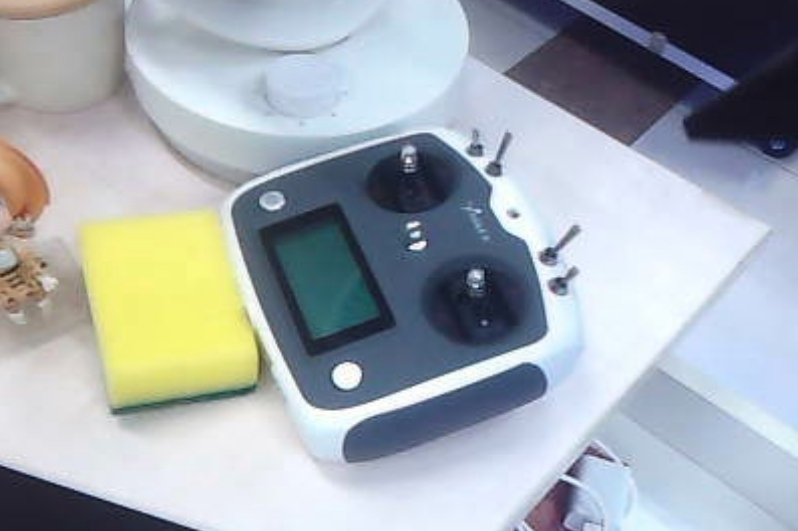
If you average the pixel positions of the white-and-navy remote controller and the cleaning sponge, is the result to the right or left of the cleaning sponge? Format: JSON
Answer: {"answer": "right"}
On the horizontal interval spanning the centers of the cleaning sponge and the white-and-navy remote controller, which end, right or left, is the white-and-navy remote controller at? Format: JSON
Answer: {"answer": "right"}
